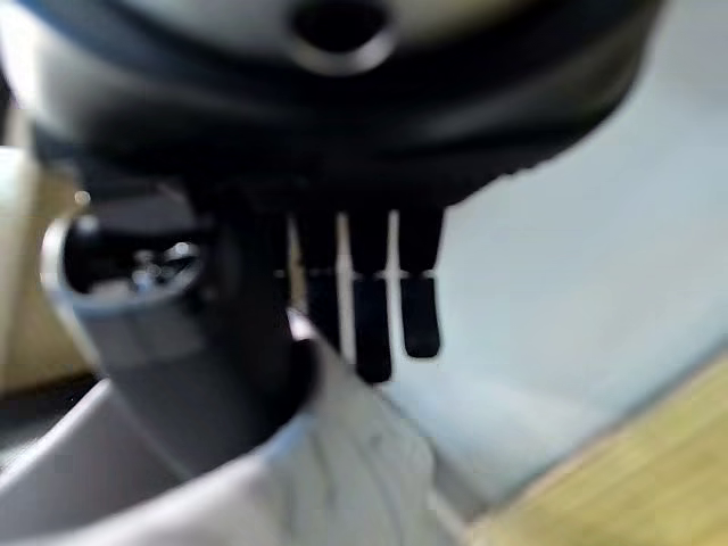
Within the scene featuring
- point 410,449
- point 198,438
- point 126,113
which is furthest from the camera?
point 410,449

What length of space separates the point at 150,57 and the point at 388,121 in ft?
0.10

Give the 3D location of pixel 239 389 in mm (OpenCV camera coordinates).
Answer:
(-24, 20, 66)

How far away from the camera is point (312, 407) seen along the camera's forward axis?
0.235ft

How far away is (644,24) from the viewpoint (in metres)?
0.05

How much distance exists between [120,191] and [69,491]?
6.8 cm

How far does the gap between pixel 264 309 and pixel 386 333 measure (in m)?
0.07

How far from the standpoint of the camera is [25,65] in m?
0.04

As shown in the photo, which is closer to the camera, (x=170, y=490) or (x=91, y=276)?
(x=91, y=276)

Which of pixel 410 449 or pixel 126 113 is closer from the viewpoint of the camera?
pixel 126 113

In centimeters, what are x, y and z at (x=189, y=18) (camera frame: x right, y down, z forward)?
(-1.9, -2.9, 3.8)

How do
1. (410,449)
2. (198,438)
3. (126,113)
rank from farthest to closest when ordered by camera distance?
1. (410,449)
2. (198,438)
3. (126,113)

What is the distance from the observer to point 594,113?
5.6 centimetres

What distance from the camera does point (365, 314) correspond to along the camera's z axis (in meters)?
0.13

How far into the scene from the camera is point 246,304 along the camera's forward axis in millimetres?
60

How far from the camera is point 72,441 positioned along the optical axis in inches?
3.11

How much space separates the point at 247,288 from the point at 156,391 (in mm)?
26

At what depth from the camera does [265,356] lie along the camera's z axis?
6.9cm

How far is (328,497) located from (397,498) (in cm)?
2.5

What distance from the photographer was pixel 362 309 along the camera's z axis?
0.13 meters

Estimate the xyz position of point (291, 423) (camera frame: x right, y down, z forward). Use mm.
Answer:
(-15, 29, 71)

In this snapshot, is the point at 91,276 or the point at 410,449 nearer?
the point at 91,276

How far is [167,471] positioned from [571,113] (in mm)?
116
